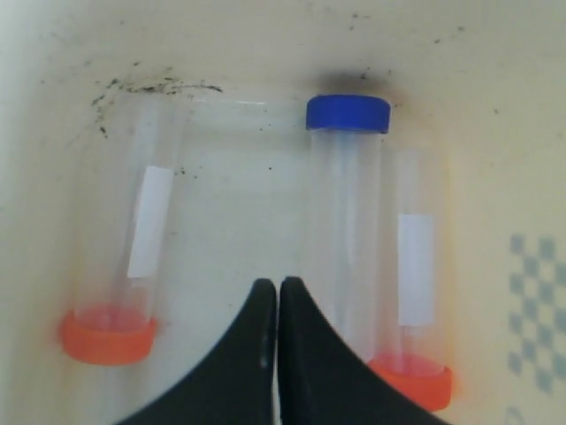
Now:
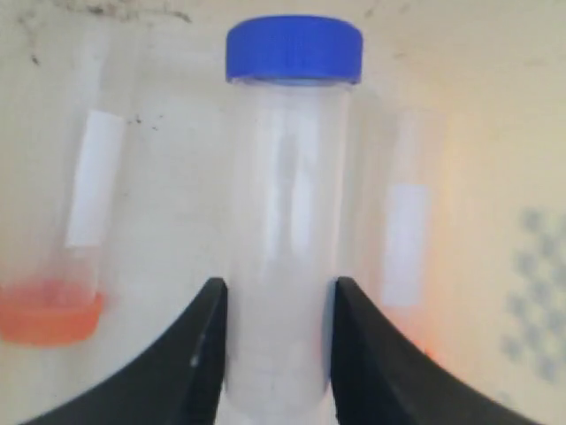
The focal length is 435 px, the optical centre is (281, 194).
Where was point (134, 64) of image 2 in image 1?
[179, 127]
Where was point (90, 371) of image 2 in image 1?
[145, 389]
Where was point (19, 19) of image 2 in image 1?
[93, 102]
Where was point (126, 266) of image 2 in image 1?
[174, 295]
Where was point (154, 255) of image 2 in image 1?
[197, 285]
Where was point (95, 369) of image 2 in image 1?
[150, 387]
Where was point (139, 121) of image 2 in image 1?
[183, 172]
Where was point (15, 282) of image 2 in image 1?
[86, 309]
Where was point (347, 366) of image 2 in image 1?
on the gripper
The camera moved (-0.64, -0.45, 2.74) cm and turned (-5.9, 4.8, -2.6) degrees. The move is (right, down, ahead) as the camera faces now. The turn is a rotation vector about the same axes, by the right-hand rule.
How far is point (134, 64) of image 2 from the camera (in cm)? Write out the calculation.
In image 1: (179, 127)
Lens distortion: small
With the camera's turn undone = (179, 127) rotated by (5.9, -4.8, 2.6) degrees = (141, 72)
Parallax in y = 72 - 64 = 8 px, too small to triangulate
Depth by eye ≈ 15.3 cm
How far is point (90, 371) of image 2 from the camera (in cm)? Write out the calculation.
In image 1: (145, 389)
Lens distortion: small
With the camera's turn undone = (145, 389) rotated by (5.9, -4.8, 2.6) degrees = (102, 335)
Parallax in y = 335 - 371 = -36 px
Pixels from centre = 335 - 194 = 141 px
Depth = (focal length · move down - pixels from centre · move ahead) / parallax = (435 · (-0.45) - 141 · 2.74) / (-36) = (-195.75 - 386.34) / (-36) = -582.09 / (-36) = 16.2 cm
